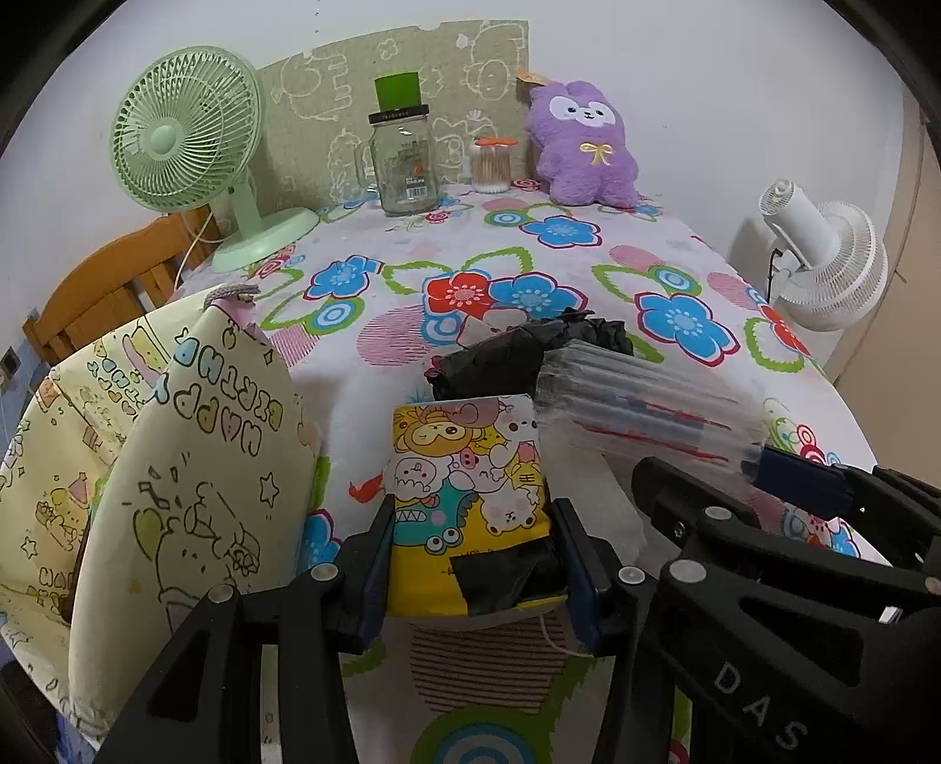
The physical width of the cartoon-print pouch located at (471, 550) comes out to 4.4 cm.
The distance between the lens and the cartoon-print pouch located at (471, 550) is 9.5 cm.
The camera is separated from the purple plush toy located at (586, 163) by 35.1 cm.
